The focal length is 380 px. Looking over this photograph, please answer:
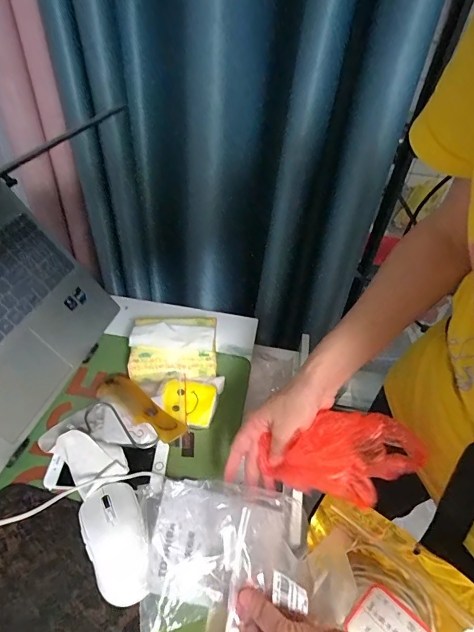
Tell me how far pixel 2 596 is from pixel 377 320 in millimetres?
446

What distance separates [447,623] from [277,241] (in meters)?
0.540

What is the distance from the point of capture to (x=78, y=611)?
1.164ft

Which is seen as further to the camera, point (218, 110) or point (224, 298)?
point (224, 298)

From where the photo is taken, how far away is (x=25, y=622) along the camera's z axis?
0.344 meters

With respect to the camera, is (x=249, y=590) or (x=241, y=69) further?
(x=241, y=69)

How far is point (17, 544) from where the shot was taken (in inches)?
15.29

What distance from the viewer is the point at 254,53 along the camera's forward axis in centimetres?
54.9

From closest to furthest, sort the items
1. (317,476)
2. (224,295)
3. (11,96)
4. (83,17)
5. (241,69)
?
1. (317,476)
2. (83,17)
3. (241,69)
4. (11,96)
5. (224,295)

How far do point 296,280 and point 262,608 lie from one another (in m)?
0.515

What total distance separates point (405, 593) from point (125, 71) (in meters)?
0.752

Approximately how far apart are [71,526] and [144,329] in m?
0.252

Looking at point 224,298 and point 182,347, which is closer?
point 182,347

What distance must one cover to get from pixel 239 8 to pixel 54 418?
587 millimetres

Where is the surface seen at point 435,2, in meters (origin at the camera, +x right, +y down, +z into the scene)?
(0.218, -0.344, 0.415)

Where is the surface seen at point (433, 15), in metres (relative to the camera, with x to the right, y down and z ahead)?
(0.220, -0.335, 0.423)

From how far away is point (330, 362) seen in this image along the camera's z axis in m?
0.385

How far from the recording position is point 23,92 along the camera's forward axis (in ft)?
2.068

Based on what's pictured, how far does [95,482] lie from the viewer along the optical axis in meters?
0.417

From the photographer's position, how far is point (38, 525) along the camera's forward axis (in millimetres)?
403

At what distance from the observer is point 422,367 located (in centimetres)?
42.5

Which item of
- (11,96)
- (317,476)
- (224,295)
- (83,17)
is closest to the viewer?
(317,476)

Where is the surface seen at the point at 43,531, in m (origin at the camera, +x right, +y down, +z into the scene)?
(-0.205, 0.227, 0.400)
